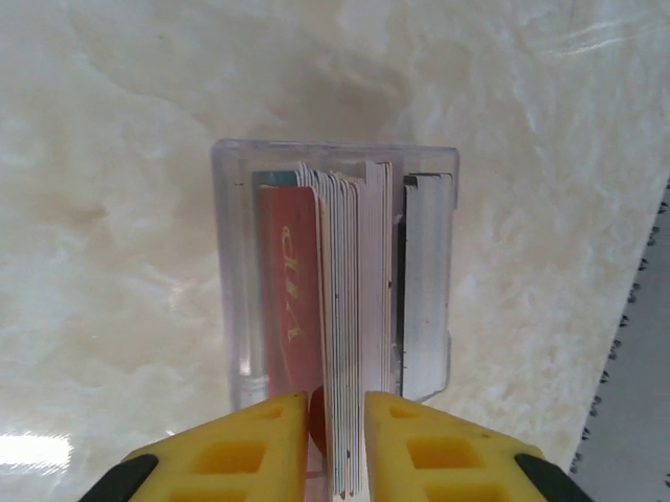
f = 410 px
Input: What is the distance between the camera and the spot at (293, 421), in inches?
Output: 3
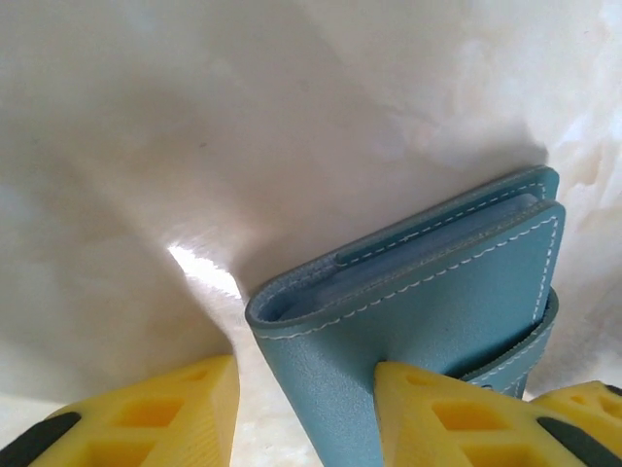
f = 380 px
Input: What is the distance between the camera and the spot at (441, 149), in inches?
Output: 3
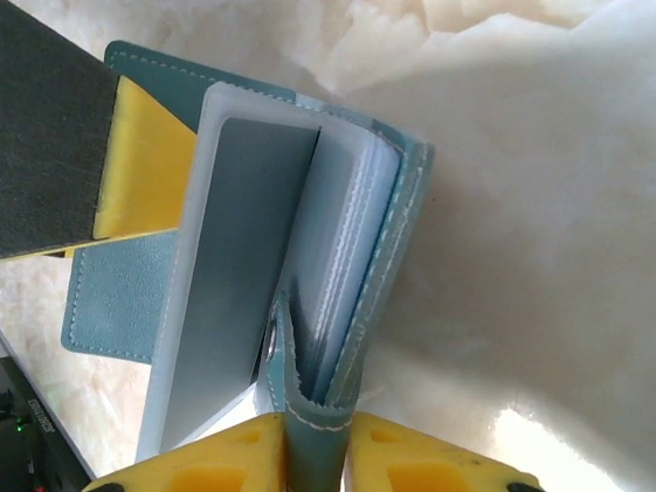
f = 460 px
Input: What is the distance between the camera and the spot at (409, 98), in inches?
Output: 5
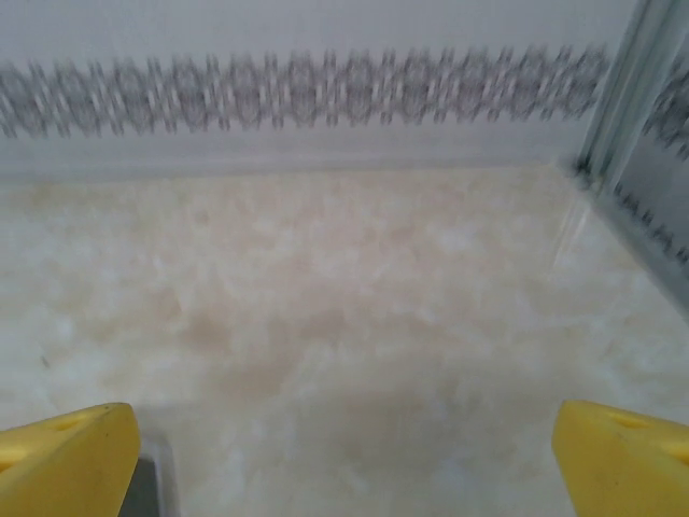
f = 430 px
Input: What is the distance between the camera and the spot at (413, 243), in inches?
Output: 14
